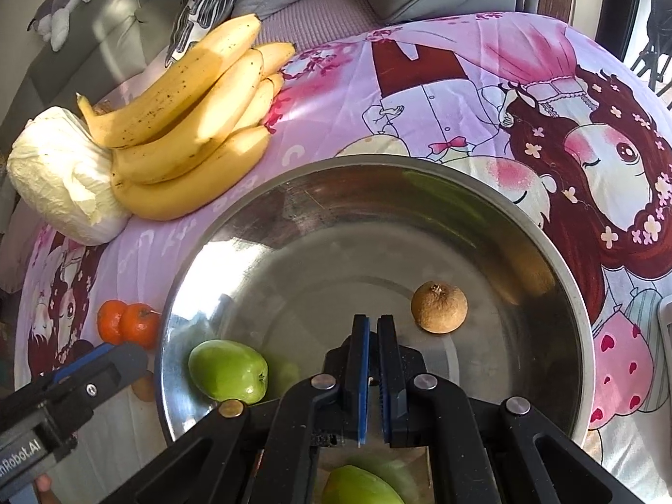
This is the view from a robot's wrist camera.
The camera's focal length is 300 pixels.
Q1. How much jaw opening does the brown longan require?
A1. 2.7 cm

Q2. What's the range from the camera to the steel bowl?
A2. 17.0 cm

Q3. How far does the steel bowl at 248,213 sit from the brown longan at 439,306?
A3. 12.2 cm

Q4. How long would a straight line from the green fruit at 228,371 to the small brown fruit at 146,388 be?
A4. 9.9 cm

